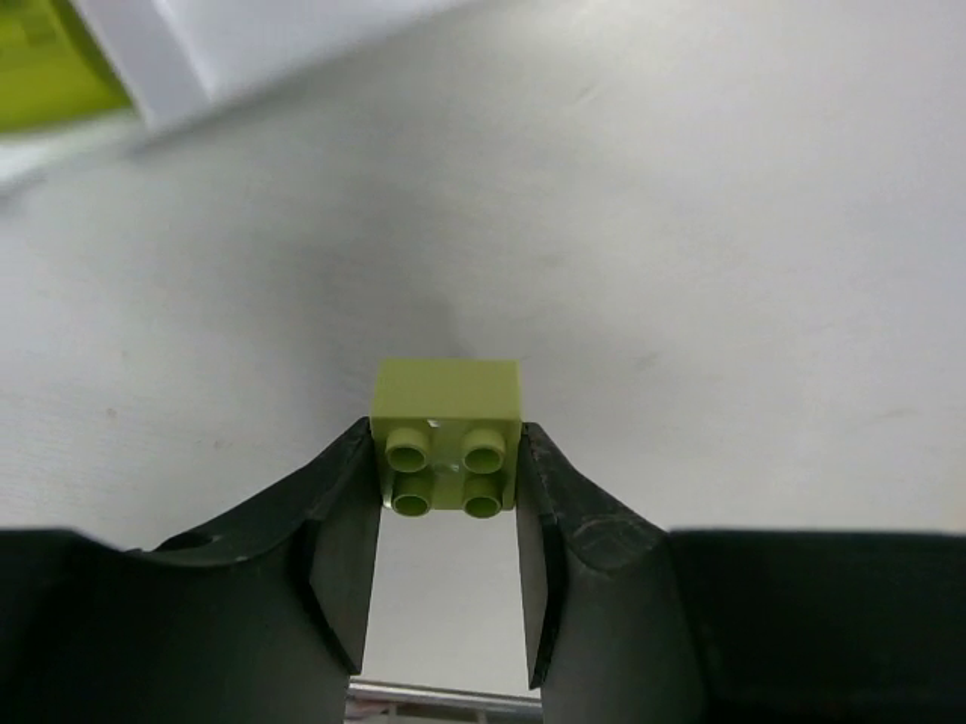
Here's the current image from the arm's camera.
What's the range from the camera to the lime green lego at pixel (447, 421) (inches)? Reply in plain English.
It's roughly 5.2 inches from the lens.
